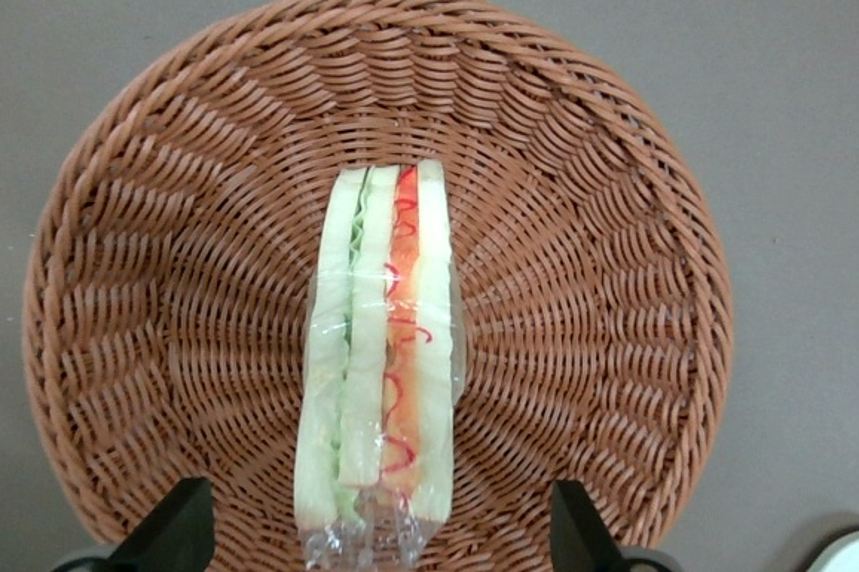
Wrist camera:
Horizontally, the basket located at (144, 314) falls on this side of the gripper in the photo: left
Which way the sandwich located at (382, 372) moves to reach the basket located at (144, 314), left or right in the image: left.
